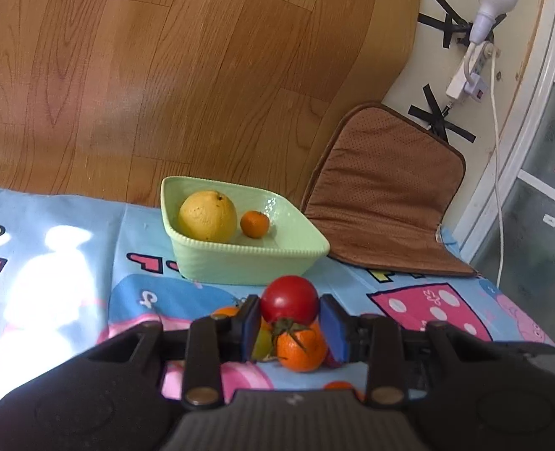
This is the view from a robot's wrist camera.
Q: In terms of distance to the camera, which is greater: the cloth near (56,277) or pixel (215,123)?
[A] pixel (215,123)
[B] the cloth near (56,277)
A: A
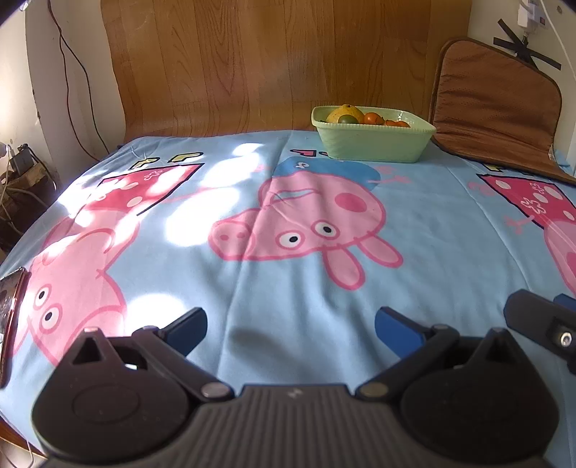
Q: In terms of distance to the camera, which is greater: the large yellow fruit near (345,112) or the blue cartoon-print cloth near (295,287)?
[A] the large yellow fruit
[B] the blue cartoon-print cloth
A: A
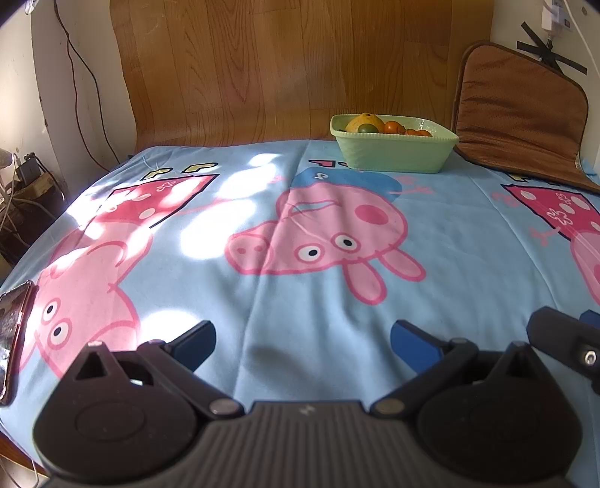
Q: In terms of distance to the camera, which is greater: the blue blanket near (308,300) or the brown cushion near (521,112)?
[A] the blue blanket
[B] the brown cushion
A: B
